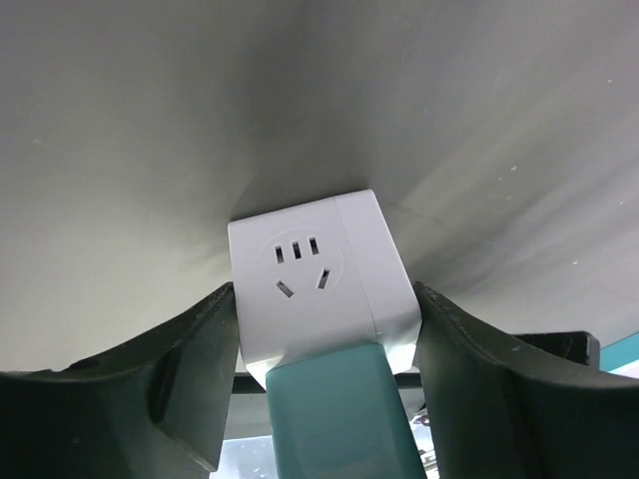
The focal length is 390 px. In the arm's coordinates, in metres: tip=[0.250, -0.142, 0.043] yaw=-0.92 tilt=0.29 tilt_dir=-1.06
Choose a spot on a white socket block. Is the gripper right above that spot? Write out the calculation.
White socket block: pixel (322, 283)
Going straight down, the gripper lands at: (306, 226)
Error right in the picture ≈ -0.003 m
Error up in the picture ≈ 0.020 m, ignoring height (the point only appears below the landing spot because of the viewpoint)
Picture right, in the arm's axes = (cos(yaw), sin(yaw)) = (cos(-0.92), sin(-0.92)) = (0.606, -0.796)
Picture up, in the arm's axes = (-sin(yaw), cos(yaw)) = (0.796, 0.606)
Move = error right × picture right + error up × picture up = -0.003 × (0.606, -0.796) + 0.020 × (0.796, 0.606) = (0.014, 0.015) m
Target = tip + move = (0.250, -0.142) + (0.014, 0.015) = (0.264, -0.127) m
Length of the move = √(0.014² + 0.015²) = 0.021 m
Lined up (within 0.02 m)? 0.021 ≥ 0.02, so no
